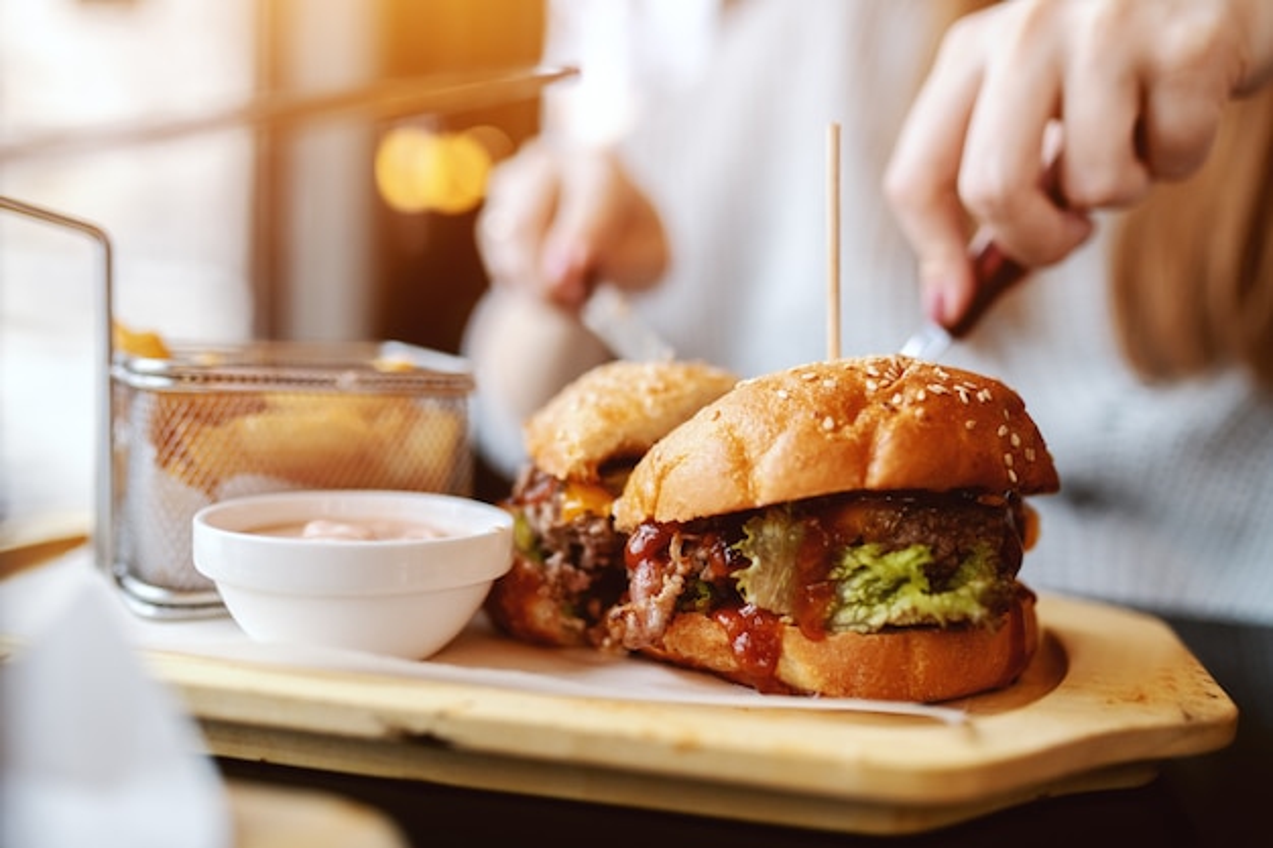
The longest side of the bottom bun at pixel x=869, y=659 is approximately 97 millimetres.
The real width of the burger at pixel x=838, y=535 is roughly 109 millimetres.
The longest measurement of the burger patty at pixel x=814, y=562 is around 107 millimetres.
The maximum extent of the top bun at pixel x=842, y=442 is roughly 100 millimetres.
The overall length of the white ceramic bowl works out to 81 millimetres.
